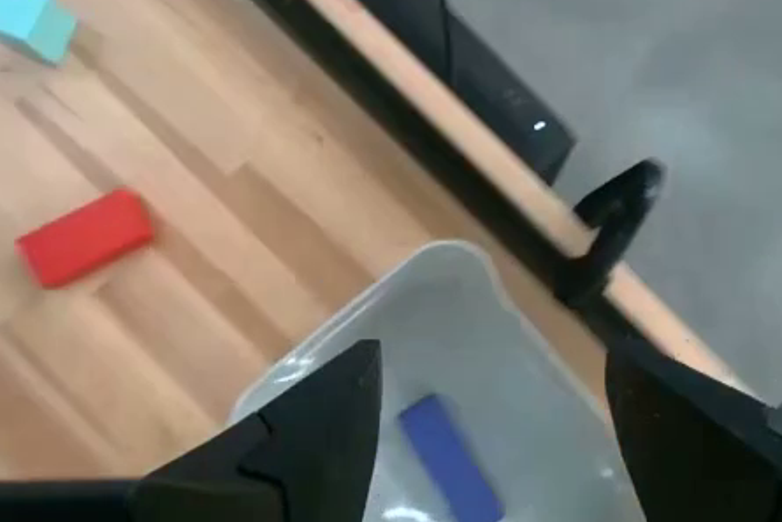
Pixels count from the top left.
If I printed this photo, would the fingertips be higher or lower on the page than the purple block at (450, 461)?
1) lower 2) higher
2

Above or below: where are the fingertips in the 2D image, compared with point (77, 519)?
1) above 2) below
1

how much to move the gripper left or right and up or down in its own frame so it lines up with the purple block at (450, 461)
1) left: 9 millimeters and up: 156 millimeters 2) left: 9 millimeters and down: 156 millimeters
2

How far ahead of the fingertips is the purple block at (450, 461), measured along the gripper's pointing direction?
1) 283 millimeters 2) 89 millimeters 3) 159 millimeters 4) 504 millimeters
3

